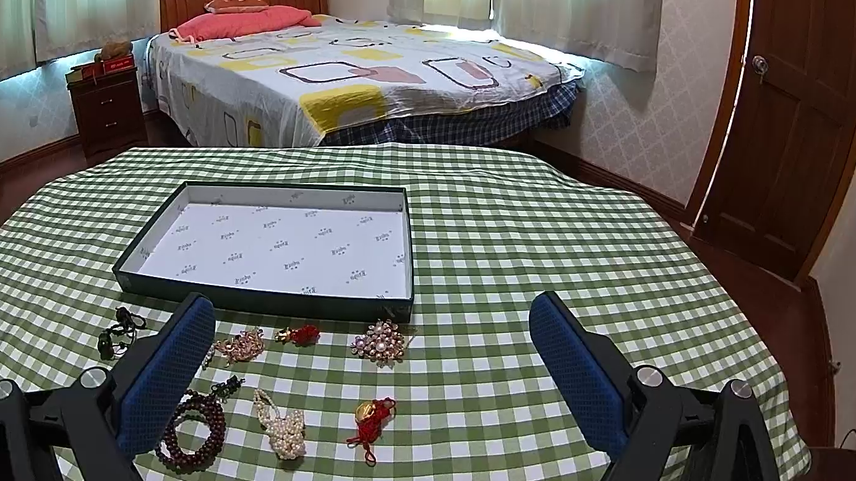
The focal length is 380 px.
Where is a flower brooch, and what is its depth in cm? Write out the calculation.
Pixel: (380, 345)
Endpoints: (363, 333), (405, 353)
Apparent size = √((405 - 363)² + (353 - 333)²) = 47 px
True size ≈ 4.2 cm
Depth = focal length × true size / apparent size = 380 × 4.2 / 47 = 34.0 cm
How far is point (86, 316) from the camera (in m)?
0.322
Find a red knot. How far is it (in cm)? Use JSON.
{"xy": [300, 336], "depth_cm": 32.9}
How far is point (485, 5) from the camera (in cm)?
181.4
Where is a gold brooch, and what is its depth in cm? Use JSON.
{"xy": [240, 345], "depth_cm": 31.9}
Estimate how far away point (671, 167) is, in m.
1.363
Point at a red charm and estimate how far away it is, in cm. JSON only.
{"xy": [374, 421], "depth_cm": 25.4}
